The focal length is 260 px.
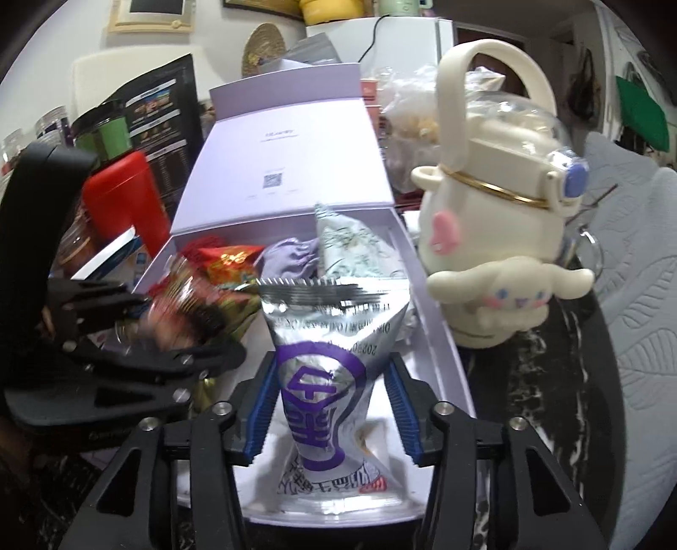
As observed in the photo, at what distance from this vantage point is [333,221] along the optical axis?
172mm

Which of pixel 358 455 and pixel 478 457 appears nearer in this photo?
pixel 478 457

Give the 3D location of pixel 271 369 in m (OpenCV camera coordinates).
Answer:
(-0.025, 0.033, 0.100)

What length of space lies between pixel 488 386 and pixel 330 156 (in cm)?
25.2

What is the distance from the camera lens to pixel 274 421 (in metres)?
0.14

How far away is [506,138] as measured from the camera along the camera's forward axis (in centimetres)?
8.4

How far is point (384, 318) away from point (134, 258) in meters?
0.26

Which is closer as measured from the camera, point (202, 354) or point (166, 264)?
point (202, 354)

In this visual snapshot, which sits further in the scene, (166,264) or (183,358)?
(166,264)

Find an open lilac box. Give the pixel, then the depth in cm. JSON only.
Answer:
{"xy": [440, 339], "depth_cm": 12.6}

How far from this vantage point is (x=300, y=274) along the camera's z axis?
0.20 metres

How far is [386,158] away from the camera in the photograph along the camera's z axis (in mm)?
361

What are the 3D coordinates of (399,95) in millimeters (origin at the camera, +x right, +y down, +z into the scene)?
(84, -246, 258)

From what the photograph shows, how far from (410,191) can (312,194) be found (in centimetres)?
18.9

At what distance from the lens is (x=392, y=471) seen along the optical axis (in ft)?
0.38

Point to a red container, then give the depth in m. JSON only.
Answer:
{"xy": [127, 195], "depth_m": 0.215}

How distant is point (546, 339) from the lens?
6.50 inches

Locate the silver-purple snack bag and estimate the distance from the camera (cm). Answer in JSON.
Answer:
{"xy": [326, 372], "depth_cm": 9.1}

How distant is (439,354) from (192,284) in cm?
14.6

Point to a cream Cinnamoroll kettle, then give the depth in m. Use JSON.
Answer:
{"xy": [499, 237], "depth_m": 0.103}

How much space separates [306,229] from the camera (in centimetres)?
23.0
